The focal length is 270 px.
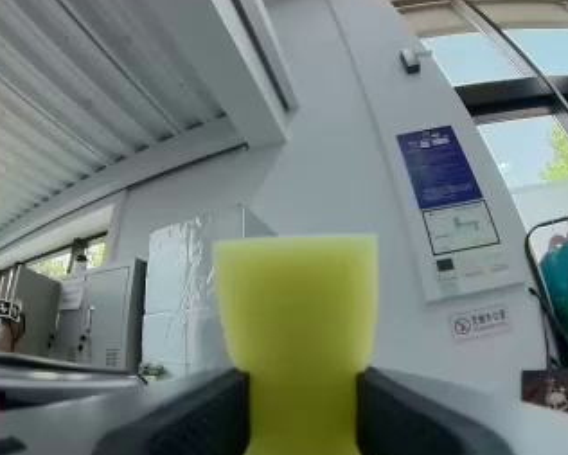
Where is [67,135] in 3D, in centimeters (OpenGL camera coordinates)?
(-163.9, 69.6, -171.7)

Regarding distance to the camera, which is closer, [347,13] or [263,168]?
[263,168]

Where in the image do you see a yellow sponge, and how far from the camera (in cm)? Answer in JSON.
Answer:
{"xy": [295, 315], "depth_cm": 9.8}

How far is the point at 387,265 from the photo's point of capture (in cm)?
109.7

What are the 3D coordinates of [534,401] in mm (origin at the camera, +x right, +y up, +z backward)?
(876, -615, -623)

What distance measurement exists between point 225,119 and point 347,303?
1.805 meters

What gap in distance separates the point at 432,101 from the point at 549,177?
2.973ft

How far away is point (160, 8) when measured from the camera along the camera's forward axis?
863 millimetres

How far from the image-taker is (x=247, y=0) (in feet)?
3.610

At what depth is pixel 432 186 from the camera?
1.131 metres

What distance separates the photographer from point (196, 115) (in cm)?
171.2

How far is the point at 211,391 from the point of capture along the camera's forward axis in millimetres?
81

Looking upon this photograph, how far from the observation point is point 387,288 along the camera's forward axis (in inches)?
41.66

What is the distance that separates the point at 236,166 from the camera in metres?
1.646

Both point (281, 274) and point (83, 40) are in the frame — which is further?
point (83, 40)

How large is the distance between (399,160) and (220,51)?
3.202ft

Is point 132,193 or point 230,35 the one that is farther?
point 132,193

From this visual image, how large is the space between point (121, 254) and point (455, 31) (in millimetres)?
3576
